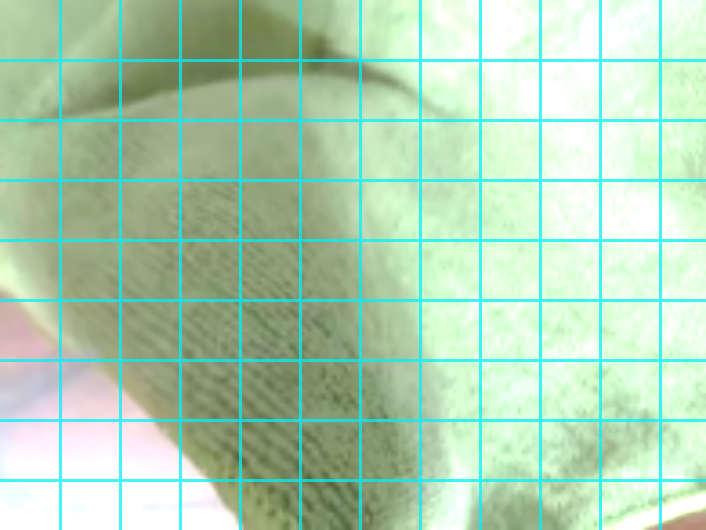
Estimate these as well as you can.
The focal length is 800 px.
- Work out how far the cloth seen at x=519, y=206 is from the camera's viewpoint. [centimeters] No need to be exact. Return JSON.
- {"answer_cm": 25}
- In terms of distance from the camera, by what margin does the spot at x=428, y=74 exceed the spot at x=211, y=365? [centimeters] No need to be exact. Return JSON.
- {"answer_cm": 15}
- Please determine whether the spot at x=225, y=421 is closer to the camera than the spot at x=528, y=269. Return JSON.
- {"answer": true}
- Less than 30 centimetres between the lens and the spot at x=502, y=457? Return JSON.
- {"answer": true}
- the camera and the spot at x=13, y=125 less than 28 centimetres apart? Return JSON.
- {"answer": true}
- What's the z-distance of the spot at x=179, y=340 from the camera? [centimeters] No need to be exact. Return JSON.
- {"answer_cm": 11}
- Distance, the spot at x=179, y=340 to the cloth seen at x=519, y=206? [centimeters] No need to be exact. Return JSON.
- {"answer_cm": 15}
